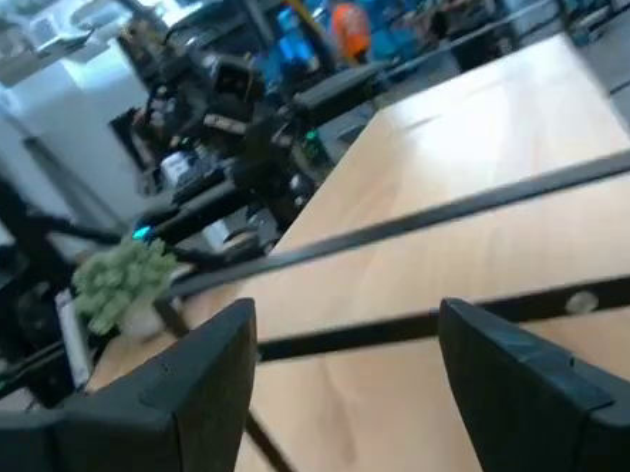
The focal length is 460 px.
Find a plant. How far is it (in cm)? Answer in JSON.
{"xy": [123, 275], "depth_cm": 62.3}
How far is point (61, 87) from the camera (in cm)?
426.5
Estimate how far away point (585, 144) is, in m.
0.22
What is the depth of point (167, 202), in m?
1.17
